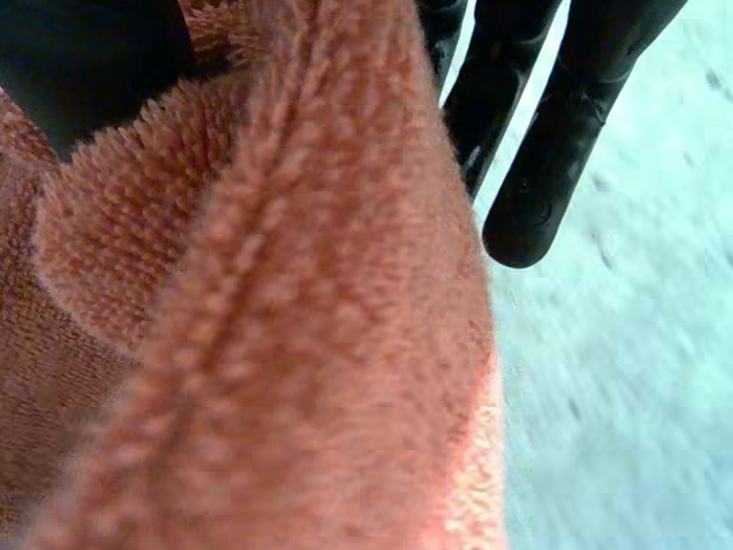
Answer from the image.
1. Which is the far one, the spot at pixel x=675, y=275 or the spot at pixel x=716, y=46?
The spot at pixel x=716, y=46.
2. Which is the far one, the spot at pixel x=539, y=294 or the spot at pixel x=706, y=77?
The spot at pixel x=706, y=77.
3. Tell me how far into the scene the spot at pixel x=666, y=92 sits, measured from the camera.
Roughly 55.5 centimeters.
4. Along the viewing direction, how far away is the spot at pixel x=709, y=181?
Roughly 52.7 centimeters.
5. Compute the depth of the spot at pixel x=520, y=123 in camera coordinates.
Roughly 53.8 centimeters.
